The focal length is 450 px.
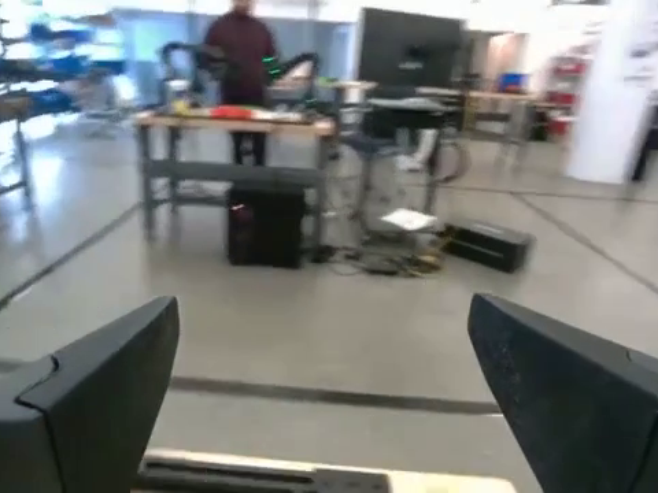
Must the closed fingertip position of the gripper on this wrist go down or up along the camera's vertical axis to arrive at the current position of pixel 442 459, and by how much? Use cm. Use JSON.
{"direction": "down", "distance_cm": 64.0}

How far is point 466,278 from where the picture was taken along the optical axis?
265.4cm

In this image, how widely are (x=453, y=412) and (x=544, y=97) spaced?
459.7 centimetres

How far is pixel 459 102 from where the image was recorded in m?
2.776

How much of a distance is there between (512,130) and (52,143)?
5.526 m

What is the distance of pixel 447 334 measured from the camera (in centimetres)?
207.5

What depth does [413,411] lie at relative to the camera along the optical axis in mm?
1597

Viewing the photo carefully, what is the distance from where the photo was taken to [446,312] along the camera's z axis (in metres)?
2.264

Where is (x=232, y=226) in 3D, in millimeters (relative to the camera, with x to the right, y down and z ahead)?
(-559, -115, 2534)

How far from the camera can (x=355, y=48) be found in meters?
2.537

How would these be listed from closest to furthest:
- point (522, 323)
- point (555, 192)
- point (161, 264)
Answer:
point (522, 323) < point (161, 264) < point (555, 192)

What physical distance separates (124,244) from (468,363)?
2091 millimetres

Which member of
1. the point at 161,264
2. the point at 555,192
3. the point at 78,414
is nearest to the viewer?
the point at 78,414

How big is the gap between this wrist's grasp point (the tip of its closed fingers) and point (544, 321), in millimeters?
45

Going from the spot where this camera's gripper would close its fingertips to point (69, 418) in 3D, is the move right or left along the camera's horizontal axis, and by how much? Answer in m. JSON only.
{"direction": "left", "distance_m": 0.038}

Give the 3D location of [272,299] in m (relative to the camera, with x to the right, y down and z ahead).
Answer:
(-0.290, 0.265, 2.239)

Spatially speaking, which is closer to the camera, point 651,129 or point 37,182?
point 37,182

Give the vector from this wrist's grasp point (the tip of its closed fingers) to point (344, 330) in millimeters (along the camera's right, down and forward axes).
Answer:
(65, 362, 1921)

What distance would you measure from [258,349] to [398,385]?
1.885 ft

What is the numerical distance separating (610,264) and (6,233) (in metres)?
3.880

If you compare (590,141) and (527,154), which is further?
(527,154)

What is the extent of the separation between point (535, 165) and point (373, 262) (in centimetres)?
376.2

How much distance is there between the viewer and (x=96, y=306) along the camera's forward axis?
80.06 inches

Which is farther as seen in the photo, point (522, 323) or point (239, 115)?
point (239, 115)

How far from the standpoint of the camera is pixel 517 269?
279.1 cm

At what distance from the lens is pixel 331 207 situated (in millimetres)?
3483

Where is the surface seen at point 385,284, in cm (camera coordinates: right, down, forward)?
(30.7, 20.7, 249.9)
